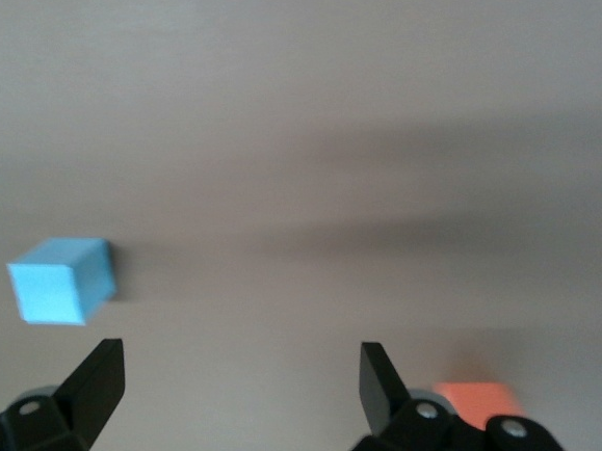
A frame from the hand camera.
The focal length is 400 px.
> A cursor meant for the blue block located at column 62, row 279 was placed on the orange block located at column 478, row 401 by mistake. Which direction, as seen in this photo, corrects it: right or left?
left
> To bring the blue block located at column 62, row 279 toward the orange block located at column 478, row 401, should the gripper drag it rightward in the image?
yes
